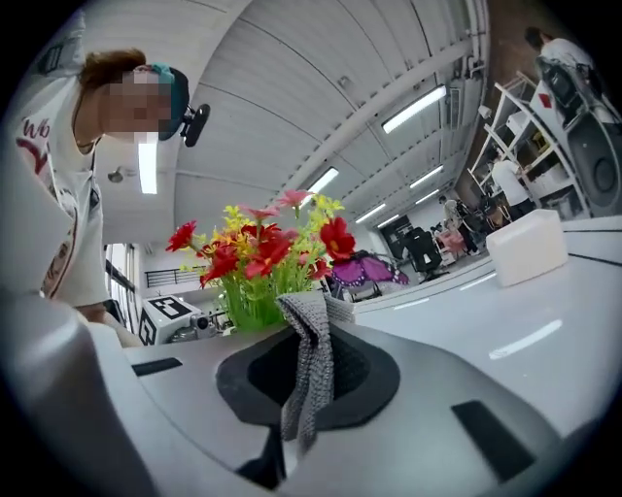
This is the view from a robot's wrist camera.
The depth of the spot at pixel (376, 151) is 2.762 meters.
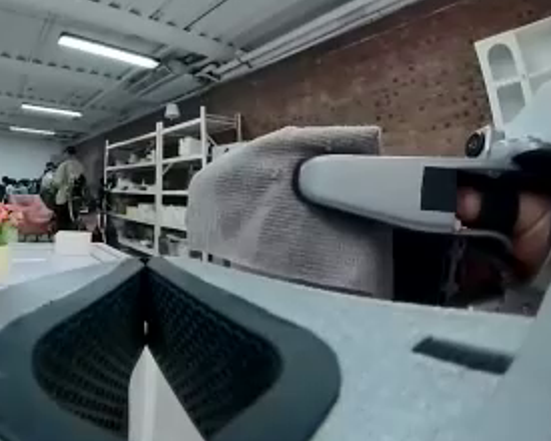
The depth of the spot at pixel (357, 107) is 3.079 meters.
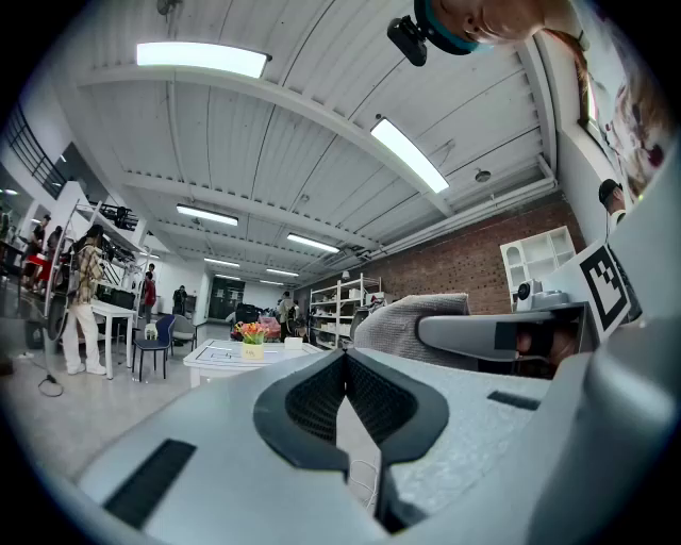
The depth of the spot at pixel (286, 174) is 2.122 meters.
